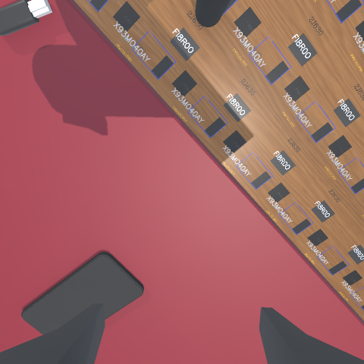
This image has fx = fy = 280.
**Question:** From the camera's point of view, is the point at <191, 240> more than 20 cm away? Format: JSON
**Answer:** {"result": true}

**Question:** From the camera's point of view, is the plug at <17, 16> more than 36 cm away? Format: JSON
**Answer:** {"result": false}

**Question:** From the camera's point of view, is the phone at <84, 292> more than 20 cm away? Format: JSON
**Answer:** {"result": true}

**Question:** From the camera's point of view, is the point at <272, 201> more than 70 cm away? Format: JSON
**Answer:** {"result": true}

